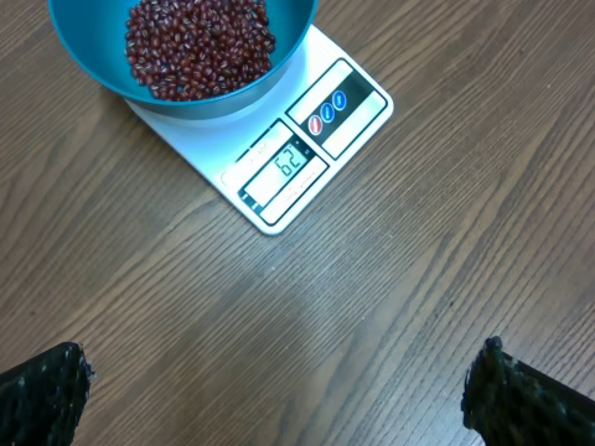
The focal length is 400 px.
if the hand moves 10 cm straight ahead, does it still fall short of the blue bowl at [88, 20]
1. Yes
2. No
1
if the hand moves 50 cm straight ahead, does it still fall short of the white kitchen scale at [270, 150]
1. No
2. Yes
1
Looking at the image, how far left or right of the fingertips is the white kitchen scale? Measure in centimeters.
Left 1.1 cm.
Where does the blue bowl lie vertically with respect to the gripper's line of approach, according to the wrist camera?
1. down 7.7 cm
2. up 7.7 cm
2
